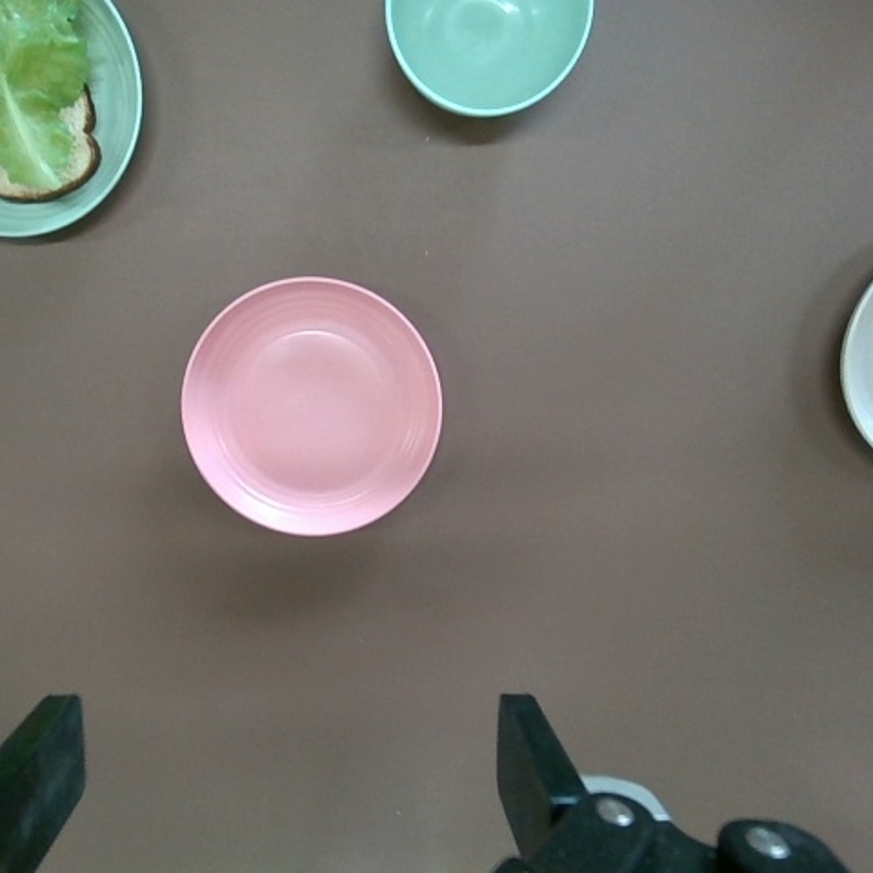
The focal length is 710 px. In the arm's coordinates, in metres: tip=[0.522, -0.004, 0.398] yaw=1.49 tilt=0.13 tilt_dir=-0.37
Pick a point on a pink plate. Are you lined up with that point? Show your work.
Pink plate: at (313, 382)
Where the gripper would land: (342, 414)
Gap right in the picture ≈ -0.021 m
Gap up in the picture ≈ 0.025 m
Picture right, in the arm's axes = (cos(yaw), sin(yaw)) = (cos(1.49), sin(1.49)) = (0.081, 0.997)
Picture up, in the arm's axes = (-sin(yaw), cos(yaw)) = (-0.997, 0.081)
Move = gap right × picture right + gap up × picture up = -0.021 × (0.081, 0.997) + 0.025 × (-0.997, 0.081) = (-0.027, -0.019) m
Goal = tip + move = (0.522, -0.004) + (-0.027, -0.019) = (0.495, -0.023) m
Length of the move = √((-0.027)² + (-0.019)²) = 0.033 m
Lined up (within 0.02 m)? 0.033 ≥ 0.02, so no
